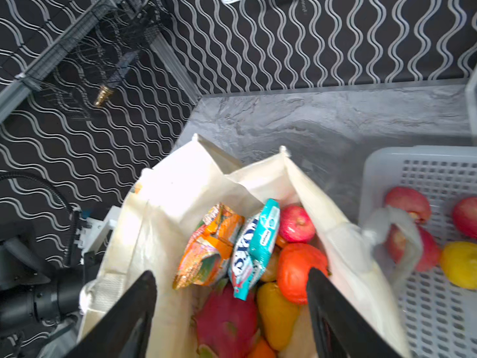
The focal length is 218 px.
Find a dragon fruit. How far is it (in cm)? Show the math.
Pixel: (223, 323)
Edge pixels: (195, 320), (257, 320)
Apparent span = 257 - 195 = 62 px
True span ≈ 9.0 cm
Depth = focal length × true span / apparent span = 218 × 9.0 / 62 = 31.6 cm
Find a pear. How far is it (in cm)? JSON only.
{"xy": [274, 312], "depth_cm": 31.9}
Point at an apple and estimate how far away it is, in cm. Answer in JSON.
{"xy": [296, 223], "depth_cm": 33.9}
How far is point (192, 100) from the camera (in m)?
0.911
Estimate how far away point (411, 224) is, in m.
0.221
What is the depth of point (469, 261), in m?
0.268
